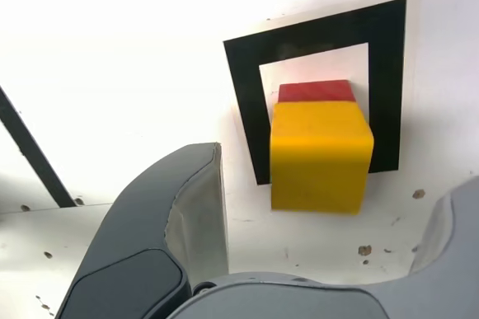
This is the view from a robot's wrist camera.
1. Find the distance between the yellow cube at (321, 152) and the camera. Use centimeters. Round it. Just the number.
13
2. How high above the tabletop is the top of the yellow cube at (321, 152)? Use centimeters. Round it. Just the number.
8
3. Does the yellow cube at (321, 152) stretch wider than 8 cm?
no
